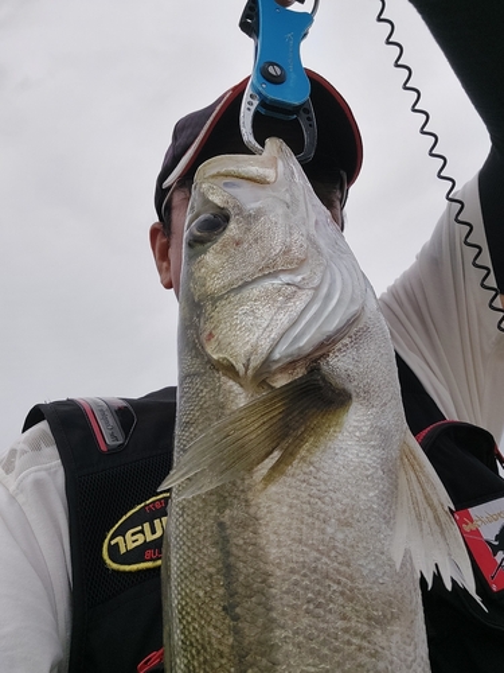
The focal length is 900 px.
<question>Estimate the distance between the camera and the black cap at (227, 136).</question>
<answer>0.890 m</answer>
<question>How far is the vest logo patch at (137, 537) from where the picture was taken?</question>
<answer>0.739 m</answer>
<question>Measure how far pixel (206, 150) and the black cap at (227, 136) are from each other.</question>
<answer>0.026 m</answer>
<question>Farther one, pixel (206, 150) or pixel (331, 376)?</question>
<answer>pixel (206, 150)</answer>
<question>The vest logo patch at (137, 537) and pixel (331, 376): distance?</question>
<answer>0.239 m</answer>
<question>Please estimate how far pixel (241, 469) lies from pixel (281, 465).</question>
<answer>0.026 m</answer>
